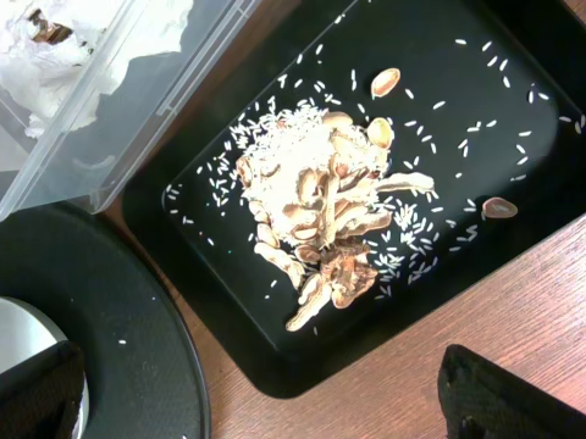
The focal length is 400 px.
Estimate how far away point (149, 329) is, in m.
0.336
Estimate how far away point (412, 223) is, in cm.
26.0
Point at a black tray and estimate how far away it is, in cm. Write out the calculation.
Location: (388, 34)
Endpoints: (173, 282), (578, 22)
Size in the image = sqrt((578 - 173)^2 + (282 - 22)^2) = 481 px
Real size ≈ 28.6 cm
Depth = focal length * real size / size in the image = 400 * 28.6 / 481 = 23.8 cm
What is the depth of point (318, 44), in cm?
26.1
